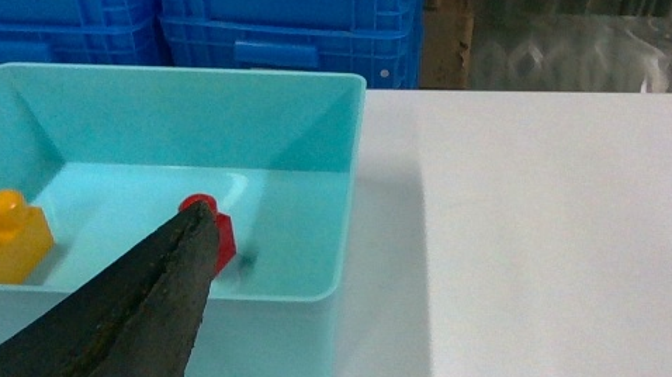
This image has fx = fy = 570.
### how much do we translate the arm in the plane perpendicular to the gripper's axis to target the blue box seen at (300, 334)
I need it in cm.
left: 5.7 cm / down: 17.5 cm

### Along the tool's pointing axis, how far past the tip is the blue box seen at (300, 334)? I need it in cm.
about 11.4 cm

